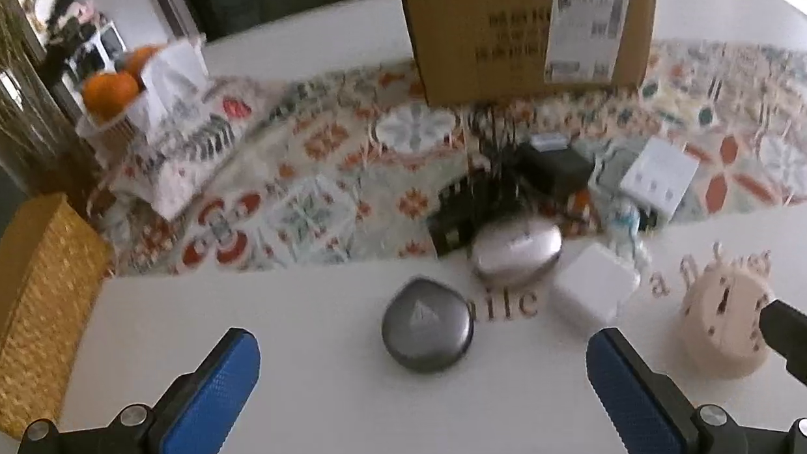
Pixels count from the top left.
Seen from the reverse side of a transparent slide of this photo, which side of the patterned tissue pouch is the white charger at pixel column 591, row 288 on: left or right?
left
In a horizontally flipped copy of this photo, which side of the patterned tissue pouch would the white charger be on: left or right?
left
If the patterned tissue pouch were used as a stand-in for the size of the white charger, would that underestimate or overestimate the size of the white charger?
overestimate
